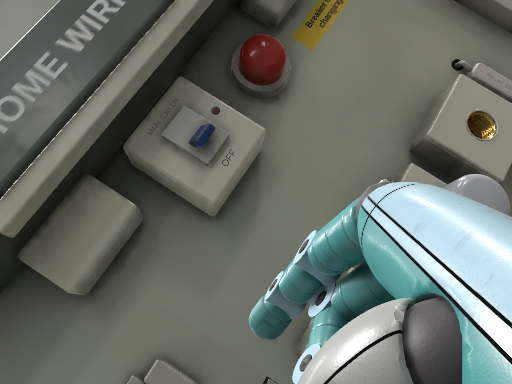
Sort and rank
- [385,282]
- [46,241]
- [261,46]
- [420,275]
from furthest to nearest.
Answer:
[261,46] → [46,241] → [385,282] → [420,275]

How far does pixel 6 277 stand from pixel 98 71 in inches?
7.89

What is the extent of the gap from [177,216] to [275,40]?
204 millimetres

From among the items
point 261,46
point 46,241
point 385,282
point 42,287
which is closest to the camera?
point 385,282

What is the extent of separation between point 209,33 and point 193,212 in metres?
0.20

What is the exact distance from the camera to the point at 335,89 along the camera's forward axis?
47.6cm

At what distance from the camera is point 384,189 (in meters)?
0.13

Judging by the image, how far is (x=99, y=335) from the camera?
0.38 m

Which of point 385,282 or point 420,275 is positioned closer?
point 420,275

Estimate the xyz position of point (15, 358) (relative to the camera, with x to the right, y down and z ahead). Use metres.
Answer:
(-0.208, 0.144, 0.369)

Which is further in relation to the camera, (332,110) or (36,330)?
(332,110)

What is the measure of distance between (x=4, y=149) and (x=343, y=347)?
29.7 cm

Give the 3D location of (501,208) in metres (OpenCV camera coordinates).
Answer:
(0.183, 0.012, 0.318)

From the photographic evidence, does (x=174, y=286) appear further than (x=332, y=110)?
No

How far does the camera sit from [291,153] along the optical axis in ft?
1.47

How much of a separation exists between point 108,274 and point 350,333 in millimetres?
347

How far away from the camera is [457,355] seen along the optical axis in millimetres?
76

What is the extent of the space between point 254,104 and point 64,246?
0.23 meters

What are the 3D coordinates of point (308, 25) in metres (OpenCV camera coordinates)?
(0.061, -0.193, 0.495)

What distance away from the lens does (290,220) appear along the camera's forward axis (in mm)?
428

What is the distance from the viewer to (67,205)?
0.36 metres

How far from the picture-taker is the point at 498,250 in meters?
0.08

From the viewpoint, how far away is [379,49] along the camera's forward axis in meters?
0.50
